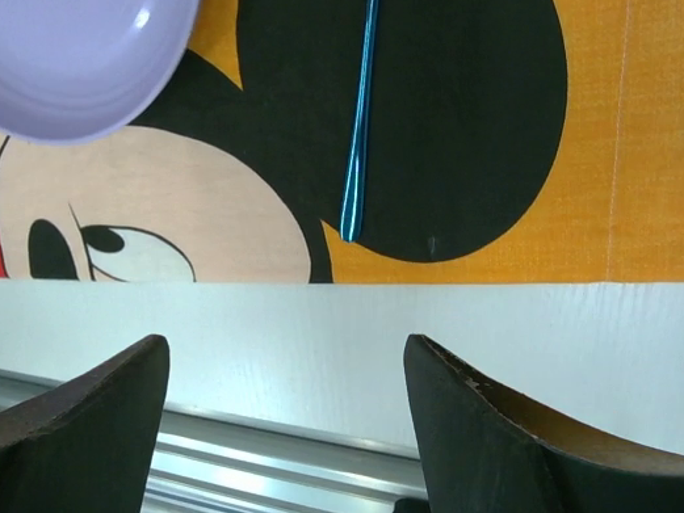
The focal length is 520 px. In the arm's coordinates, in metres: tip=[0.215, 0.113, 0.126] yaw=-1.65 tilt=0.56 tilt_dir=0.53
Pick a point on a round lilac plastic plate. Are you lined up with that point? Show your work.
Round lilac plastic plate: pixel (54, 43)
Going straight down, the gripper lands at: (369, 219)
Error right in the picture ≈ -0.169 m
Error up in the picture ≈ 0.077 m
Picture right, in the arm's axes = (cos(yaw), sin(yaw)) = (cos(-1.65), sin(-1.65)) = (-0.079, -0.997)
Picture up, in the arm's axes = (-sin(yaw), cos(yaw)) = (0.997, -0.079)
Move = error right · picture right + error up · picture up = -0.169 · (-0.079, -0.997) + 0.077 · (0.997, -0.079) = (0.090, 0.162) m
Target = tip + move = (0.215, 0.113) + (0.090, 0.162) = (0.305, 0.275) m
Distance to move = √(0.090² + 0.162²) = 0.185 m
Lined up (within 0.02 m)? 0.185 ≥ 0.02, so no
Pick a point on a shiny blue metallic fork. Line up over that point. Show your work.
Shiny blue metallic fork: pixel (355, 180)
Going straight down, the gripper lands at: (369, 219)
Error right in the picture ≈ -0.008 m
Error up in the picture ≈ 0.019 m
Picture right, in the arm's axes = (cos(yaw), sin(yaw)) = (cos(-1.65), sin(-1.65)) = (-0.079, -0.997)
Picture up, in the arm's axes = (-sin(yaw), cos(yaw)) = (0.997, -0.079)
Move = error right · picture right + error up · picture up = -0.008 · (-0.079, -0.997) + 0.019 · (0.997, -0.079) = (0.020, 0.006) m
Target = tip + move = (0.215, 0.113) + (0.020, 0.006) = (0.235, 0.119) m
Distance to move = √(0.020² + 0.006²) = 0.021 m
Lined up before the move (within 0.02 m)? 0.021 ≥ 0.02, so no
